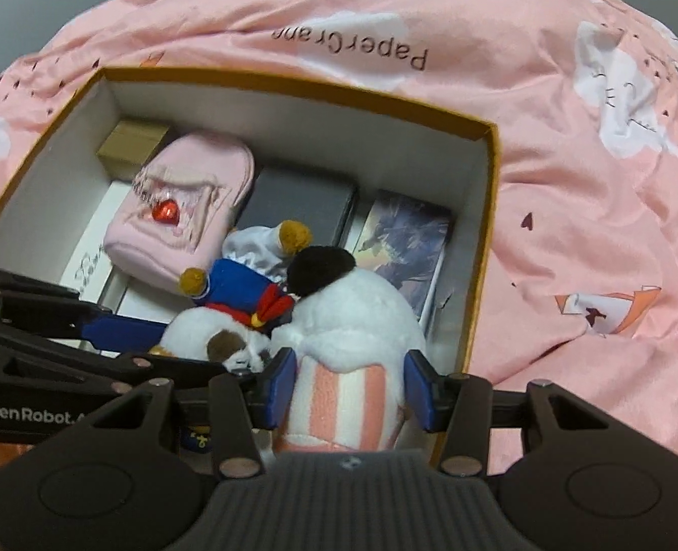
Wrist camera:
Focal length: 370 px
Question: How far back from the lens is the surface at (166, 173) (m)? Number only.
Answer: 0.242

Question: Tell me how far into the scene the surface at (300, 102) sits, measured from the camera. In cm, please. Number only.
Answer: 21.8

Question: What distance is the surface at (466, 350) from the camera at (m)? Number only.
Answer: 0.139

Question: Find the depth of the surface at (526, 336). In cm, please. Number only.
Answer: 21.4

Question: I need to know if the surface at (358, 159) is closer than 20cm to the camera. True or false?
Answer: false

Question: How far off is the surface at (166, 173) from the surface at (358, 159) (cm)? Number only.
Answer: 13.7

